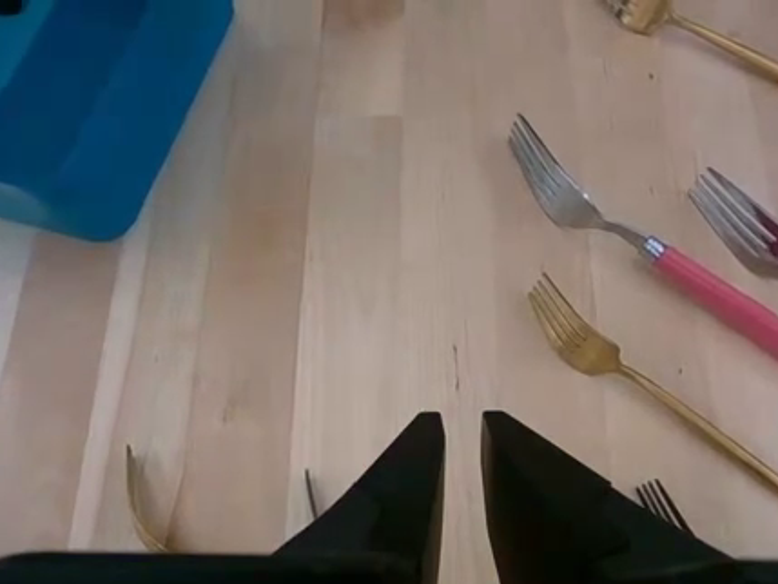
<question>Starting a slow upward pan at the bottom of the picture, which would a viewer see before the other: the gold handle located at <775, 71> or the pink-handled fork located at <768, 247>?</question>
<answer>the pink-handled fork</answer>
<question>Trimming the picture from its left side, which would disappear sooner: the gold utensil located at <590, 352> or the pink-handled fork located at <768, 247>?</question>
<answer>the gold utensil</answer>
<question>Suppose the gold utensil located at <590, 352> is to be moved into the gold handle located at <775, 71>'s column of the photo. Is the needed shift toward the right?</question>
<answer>yes</answer>
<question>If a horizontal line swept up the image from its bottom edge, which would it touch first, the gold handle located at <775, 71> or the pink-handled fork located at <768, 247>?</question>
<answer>the pink-handled fork</answer>
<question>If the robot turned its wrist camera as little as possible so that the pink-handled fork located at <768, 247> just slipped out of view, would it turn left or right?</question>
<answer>left</answer>
